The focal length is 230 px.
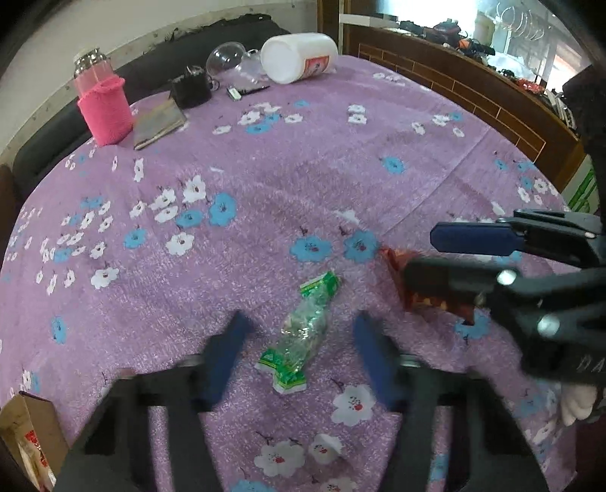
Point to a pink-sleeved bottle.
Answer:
(104, 109)

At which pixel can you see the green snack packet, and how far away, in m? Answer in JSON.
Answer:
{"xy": [303, 333], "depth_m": 0.107}

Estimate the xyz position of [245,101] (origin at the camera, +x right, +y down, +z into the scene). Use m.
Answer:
(-0.077, -0.216, 0.270)

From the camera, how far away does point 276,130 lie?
0.22 meters

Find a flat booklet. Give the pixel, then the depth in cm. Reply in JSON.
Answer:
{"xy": [158, 123], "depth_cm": 24.8}

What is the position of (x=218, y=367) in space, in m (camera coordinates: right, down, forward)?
(-0.032, 0.044, 0.080)

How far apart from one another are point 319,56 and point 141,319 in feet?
1.30

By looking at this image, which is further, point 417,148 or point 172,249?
point 417,148

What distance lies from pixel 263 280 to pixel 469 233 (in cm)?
12.0

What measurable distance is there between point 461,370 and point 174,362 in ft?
0.56

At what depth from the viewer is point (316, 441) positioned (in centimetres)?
9.1

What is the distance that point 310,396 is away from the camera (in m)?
0.10

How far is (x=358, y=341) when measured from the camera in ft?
0.36

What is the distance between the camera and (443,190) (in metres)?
0.17

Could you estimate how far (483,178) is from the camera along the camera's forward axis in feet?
0.61

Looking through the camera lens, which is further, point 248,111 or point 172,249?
point 248,111

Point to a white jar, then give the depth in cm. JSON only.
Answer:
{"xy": [299, 56], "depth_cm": 24.3}

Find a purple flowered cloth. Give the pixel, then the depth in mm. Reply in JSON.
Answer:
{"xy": [303, 170], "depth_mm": 185}

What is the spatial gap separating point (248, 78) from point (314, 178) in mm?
266

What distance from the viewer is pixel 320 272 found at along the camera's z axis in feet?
0.45

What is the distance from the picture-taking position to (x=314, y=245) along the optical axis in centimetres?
14.7

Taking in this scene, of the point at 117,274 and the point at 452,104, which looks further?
the point at 452,104

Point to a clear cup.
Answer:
[223,60]
